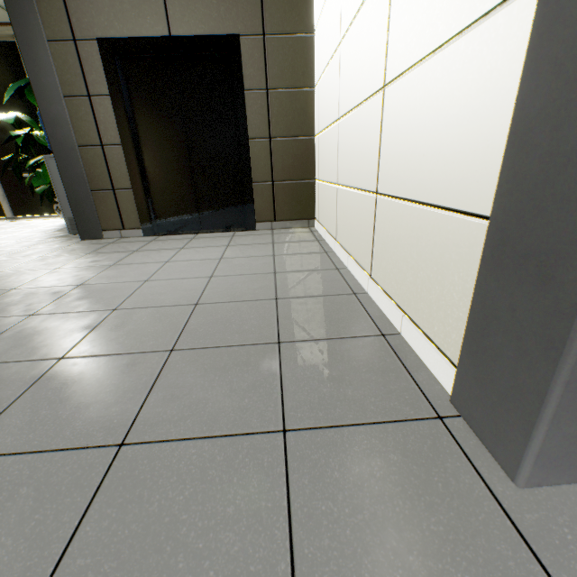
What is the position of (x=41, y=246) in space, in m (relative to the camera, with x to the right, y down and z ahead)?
(-3.07, -0.52, 3.58)

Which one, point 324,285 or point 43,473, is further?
point 324,285

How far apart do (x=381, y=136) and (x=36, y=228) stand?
5.90 metres

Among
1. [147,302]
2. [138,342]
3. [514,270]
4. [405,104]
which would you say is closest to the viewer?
[514,270]

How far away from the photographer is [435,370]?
1097 millimetres

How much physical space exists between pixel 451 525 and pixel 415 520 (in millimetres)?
77

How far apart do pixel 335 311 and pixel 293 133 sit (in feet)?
9.10

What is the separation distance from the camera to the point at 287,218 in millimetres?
3908

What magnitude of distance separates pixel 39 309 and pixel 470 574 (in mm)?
2361

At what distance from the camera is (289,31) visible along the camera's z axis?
124 inches

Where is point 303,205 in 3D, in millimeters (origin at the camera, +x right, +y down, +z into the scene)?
(199, -1114, 3854)

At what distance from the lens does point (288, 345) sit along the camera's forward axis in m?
1.34

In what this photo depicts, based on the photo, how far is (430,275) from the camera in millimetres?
1112

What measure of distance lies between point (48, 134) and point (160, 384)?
384 centimetres

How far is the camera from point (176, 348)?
136 centimetres

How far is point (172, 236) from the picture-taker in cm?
379

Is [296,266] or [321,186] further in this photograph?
[321,186]

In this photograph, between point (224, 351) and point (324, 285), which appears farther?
point (324, 285)

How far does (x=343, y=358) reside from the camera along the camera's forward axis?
1.23 meters

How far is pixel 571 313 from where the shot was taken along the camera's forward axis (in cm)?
56

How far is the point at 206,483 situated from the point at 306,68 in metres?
3.96

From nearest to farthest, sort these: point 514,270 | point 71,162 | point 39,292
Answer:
1. point 514,270
2. point 39,292
3. point 71,162

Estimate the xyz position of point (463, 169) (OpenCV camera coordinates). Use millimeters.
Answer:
(537, -363, 883)
